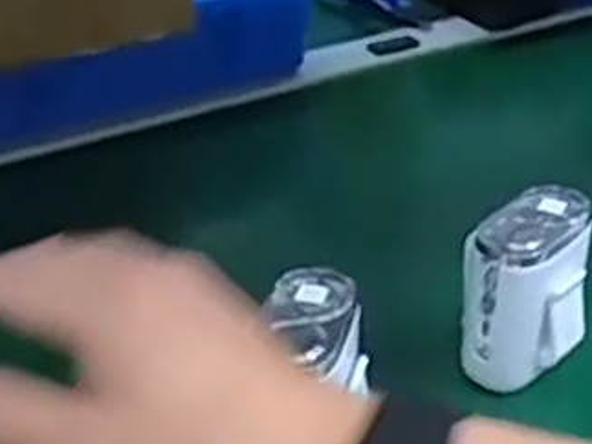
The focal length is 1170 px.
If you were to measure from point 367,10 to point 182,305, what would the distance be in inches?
25.25

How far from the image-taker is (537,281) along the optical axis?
522 millimetres

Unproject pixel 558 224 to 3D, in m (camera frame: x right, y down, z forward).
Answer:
(0.123, 0.001, 0.537)

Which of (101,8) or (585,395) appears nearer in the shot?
(585,395)

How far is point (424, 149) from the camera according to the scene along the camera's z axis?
2.975 feet

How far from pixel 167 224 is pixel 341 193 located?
0.449 feet

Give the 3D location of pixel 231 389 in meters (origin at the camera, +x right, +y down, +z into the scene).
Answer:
(-0.017, 0.046, 0.323)

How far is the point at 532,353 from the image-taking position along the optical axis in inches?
21.47

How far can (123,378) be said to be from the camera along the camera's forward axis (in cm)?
32.9

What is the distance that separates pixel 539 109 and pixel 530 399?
0.41 metres

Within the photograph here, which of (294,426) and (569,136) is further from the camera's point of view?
(569,136)

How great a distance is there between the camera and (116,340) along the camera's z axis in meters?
0.33

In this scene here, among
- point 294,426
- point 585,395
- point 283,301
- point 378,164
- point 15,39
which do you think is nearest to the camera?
point 294,426

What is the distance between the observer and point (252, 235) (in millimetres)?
880

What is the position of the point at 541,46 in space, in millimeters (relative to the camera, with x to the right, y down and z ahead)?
(197, -141, 924)

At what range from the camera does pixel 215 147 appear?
2.807 ft

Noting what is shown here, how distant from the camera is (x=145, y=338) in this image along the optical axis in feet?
1.08

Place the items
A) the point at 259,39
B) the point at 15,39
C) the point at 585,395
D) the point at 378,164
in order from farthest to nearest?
the point at 378,164
the point at 259,39
the point at 15,39
the point at 585,395

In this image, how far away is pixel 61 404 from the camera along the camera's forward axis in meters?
0.34

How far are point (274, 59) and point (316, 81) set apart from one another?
0.05 m

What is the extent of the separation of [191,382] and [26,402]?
0.05m

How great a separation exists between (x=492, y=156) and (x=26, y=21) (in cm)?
39.0
